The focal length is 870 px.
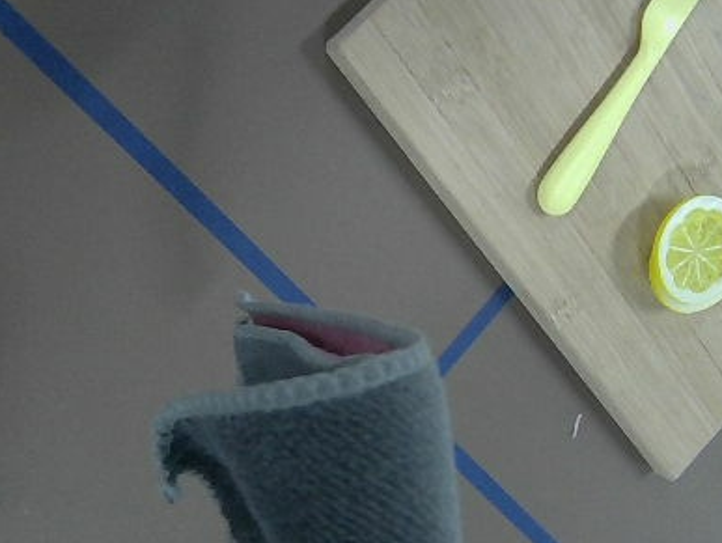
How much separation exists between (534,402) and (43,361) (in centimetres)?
25.5

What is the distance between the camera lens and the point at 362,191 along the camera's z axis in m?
0.40

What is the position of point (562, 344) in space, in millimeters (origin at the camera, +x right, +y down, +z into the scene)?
(107, 39, 462)

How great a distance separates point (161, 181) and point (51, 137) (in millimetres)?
47

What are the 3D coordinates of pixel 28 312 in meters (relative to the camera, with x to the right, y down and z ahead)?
(-0.136, 0.017, 0.353)

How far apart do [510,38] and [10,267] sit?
0.24m

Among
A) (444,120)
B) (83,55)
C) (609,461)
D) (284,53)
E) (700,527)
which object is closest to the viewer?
(83,55)

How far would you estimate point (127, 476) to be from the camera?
1.265 feet

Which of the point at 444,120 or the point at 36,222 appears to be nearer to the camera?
the point at 36,222

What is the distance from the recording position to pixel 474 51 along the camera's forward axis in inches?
15.64

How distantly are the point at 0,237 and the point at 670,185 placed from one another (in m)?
0.33

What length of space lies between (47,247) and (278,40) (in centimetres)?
13.0

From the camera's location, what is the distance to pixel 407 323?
42.8 centimetres

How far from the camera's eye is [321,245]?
401 mm

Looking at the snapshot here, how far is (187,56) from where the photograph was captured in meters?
0.36

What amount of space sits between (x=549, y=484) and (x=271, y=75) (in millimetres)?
276

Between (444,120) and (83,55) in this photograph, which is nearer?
(83,55)

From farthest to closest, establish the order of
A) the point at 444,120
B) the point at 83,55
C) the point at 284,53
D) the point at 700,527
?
the point at 700,527, the point at 444,120, the point at 284,53, the point at 83,55

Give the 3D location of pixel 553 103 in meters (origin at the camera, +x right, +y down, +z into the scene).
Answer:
(0.093, -0.081, 0.421)

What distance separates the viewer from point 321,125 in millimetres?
389

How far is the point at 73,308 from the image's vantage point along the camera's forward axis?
361mm

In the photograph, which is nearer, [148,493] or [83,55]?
[83,55]

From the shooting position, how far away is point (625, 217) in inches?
17.90
